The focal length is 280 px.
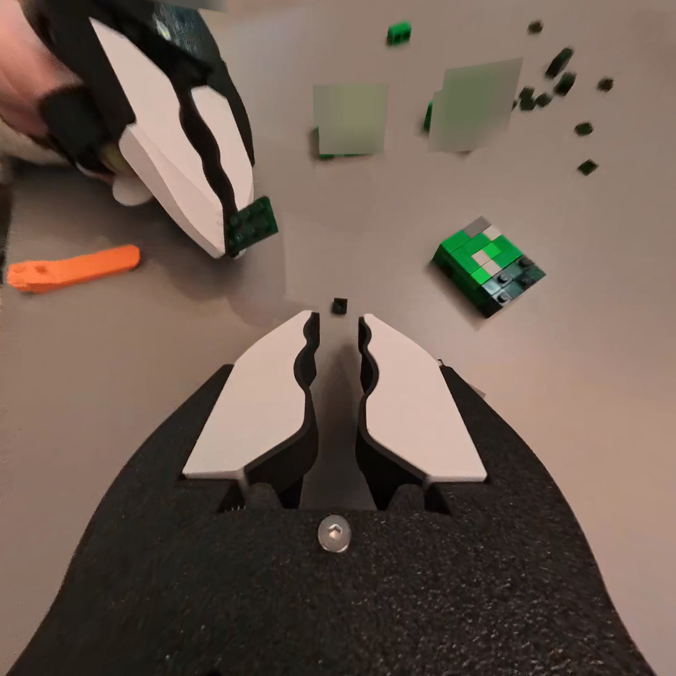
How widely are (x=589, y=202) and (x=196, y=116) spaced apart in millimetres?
235

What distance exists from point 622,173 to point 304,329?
0.239 m

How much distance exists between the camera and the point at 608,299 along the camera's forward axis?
0.163m

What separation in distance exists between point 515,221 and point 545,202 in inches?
1.00

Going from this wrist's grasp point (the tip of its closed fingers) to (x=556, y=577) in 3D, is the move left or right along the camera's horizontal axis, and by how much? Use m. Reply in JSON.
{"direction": "right", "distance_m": 0.037}

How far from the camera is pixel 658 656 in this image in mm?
118

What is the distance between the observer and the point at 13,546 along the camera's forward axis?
138mm

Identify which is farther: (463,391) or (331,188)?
(331,188)

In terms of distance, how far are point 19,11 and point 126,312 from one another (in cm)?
13.6

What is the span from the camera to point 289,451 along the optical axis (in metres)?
0.068

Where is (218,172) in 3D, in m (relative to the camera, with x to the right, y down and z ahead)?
(-0.059, -0.081, 0.140)

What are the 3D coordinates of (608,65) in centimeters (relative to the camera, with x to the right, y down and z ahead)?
(20.4, -20.6, 21.4)

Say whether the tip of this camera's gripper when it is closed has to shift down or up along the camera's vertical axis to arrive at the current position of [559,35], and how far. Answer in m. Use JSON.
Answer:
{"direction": "up", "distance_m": 0.231}

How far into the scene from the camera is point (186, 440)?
0.069 meters

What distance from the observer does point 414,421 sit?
75 mm

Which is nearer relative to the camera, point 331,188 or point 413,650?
point 413,650

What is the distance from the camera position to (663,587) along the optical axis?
12.5cm

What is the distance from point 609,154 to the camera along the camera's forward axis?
0.192 m

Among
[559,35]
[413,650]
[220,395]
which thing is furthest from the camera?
[559,35]

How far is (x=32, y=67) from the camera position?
120mm

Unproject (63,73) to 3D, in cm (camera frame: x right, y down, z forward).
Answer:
(-11.7, -11.3, 12.1)

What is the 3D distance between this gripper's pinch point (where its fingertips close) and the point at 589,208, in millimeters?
180

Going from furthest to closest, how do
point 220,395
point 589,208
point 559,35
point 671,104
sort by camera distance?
1. point 559,35
2. point 671,104
3. point 589,208
4. point 220,395

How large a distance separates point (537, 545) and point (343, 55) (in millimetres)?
321

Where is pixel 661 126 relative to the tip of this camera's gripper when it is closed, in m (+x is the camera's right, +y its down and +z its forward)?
(0.224, -0.137, 0.053)

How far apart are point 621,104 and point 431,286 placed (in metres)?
0.204

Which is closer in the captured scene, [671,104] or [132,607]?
[132,607]
